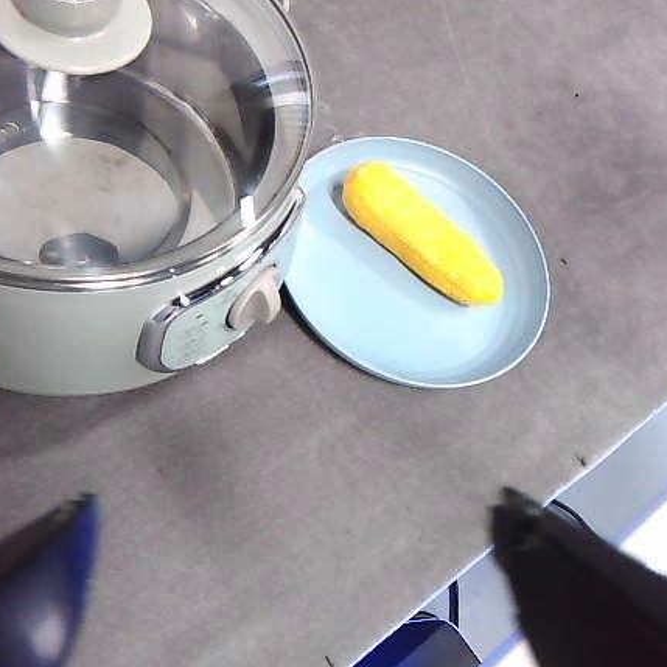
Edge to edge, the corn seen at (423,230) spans 4.6 cm.
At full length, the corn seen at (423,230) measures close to 13.9 cm.
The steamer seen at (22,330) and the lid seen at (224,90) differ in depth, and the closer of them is the steamer.
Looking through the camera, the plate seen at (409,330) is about 47.5 cm away.
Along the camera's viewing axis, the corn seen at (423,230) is 48.3 cm out.
